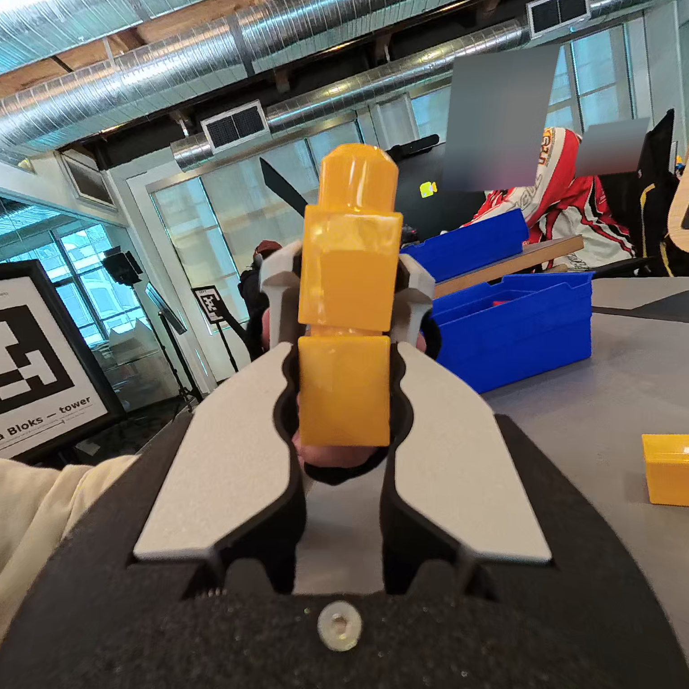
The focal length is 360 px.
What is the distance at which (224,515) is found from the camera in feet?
0.213

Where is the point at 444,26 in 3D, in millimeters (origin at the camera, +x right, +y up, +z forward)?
(1109, 3481, 4355)

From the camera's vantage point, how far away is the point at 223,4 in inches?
122.89

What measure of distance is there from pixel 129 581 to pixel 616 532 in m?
0.257

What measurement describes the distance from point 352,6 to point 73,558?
3796 millimetres

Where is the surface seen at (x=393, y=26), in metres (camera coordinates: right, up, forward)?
(0.483, 3.119, 3.903)

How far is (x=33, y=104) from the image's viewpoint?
288.6 centimetres

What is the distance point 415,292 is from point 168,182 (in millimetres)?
5368

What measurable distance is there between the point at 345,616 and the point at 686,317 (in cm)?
61.2

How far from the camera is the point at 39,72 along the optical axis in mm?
3234

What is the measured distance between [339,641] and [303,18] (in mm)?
3742

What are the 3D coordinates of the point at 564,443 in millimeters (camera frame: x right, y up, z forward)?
(186, -86, 301)

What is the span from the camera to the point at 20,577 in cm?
31.3

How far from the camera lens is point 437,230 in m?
4.050

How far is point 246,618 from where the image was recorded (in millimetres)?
46

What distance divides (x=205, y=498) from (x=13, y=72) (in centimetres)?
456.3

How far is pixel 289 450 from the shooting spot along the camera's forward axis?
80 mm

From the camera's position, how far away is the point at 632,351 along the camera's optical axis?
42.8cm
